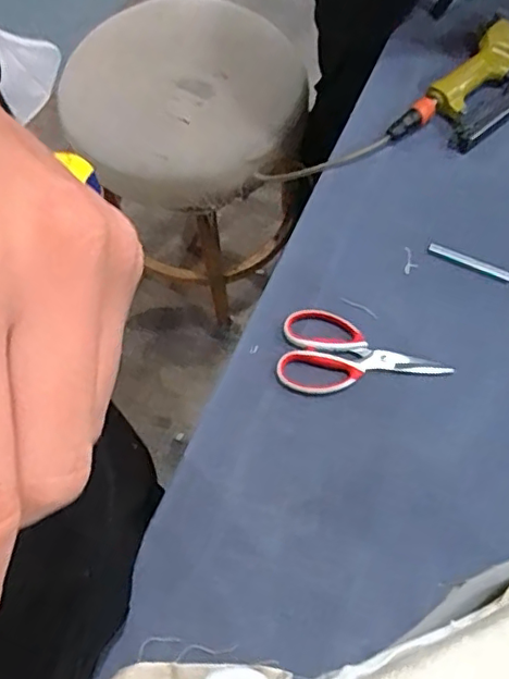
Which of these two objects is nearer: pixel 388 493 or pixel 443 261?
pixel 388 493

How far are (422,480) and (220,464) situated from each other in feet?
0.697

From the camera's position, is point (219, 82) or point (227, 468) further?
point (219, 82)

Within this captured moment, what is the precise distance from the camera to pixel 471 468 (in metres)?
0.637

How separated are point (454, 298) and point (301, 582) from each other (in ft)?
1.208

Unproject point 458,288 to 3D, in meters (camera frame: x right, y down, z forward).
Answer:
(0.245, -0.060, 0.744)

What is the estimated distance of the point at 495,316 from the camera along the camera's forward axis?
0.724 metres

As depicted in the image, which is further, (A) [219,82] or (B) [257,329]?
(A) [219,82]

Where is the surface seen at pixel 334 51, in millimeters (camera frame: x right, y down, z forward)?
(146, -519, 1145)

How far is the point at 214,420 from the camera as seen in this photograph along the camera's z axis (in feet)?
2.265

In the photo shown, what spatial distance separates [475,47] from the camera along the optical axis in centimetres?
86.3

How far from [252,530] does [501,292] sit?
40.3 cm

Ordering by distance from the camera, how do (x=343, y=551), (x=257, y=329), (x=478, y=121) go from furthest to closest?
(x=478, y=121) → (x=257, y=329) → (x=343, y=551)

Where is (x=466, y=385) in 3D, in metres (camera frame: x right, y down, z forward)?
(0.234, 0.052, 0.682)

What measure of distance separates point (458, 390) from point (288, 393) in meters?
0.187

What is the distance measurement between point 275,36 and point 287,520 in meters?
0.997

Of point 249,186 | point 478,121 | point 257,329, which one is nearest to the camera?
point 257,329

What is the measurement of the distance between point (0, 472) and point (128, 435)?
570mm

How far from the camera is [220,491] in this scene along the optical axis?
2.151ft

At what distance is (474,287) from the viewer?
0.745m

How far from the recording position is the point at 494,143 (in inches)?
32.31

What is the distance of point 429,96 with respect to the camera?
2.802 ft

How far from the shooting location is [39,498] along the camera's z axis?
0.446ft
